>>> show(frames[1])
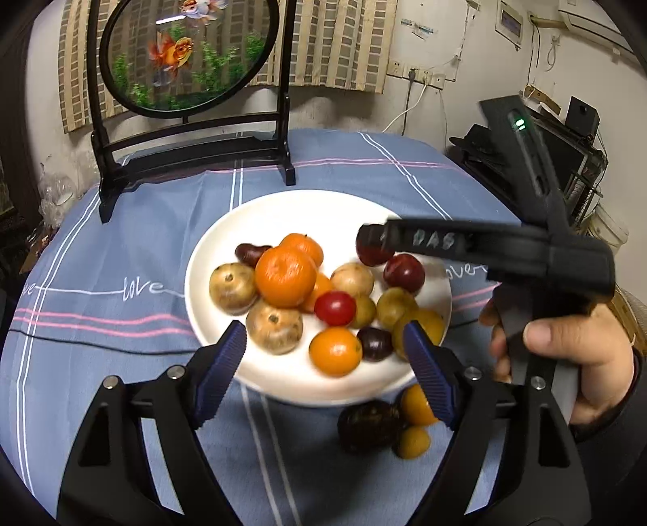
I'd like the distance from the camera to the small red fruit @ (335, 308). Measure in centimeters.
18.3
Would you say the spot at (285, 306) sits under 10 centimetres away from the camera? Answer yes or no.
no
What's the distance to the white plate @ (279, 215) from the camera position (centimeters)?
29.8
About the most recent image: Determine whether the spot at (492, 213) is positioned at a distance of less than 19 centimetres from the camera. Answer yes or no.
no
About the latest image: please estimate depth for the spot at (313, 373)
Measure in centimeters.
18.0
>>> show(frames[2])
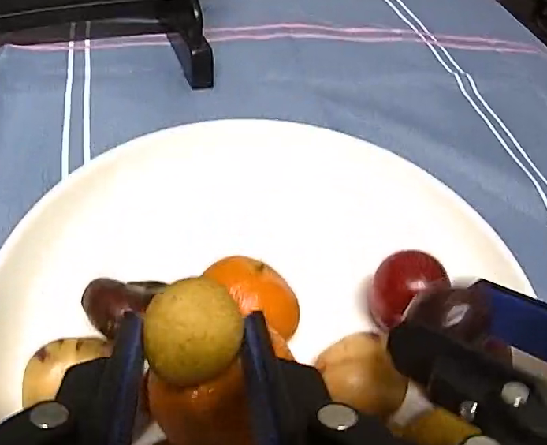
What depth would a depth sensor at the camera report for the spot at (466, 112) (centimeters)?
35.3
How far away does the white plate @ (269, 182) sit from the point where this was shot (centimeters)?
25.6
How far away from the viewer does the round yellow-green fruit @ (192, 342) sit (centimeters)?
10.7
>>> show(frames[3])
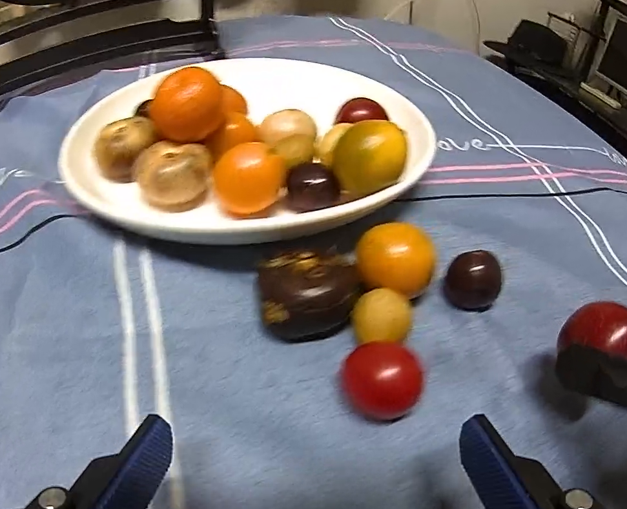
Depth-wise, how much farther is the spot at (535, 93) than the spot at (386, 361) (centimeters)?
34.2
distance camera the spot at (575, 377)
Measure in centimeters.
11.8
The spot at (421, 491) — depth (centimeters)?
12.2
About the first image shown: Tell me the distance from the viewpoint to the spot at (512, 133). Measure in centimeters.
8.6
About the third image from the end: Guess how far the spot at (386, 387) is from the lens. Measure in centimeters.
15.2
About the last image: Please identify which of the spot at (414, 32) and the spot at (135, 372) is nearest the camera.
spot at (135, 372)
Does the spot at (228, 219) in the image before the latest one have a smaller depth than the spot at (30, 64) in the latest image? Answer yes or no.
yes
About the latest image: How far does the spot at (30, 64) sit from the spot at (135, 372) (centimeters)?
47.0
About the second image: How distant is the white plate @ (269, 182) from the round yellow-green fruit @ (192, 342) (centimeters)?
15.7
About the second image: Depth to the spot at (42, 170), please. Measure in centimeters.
25.4
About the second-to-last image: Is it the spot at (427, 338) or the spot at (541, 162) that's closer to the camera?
spot at (427, 338)
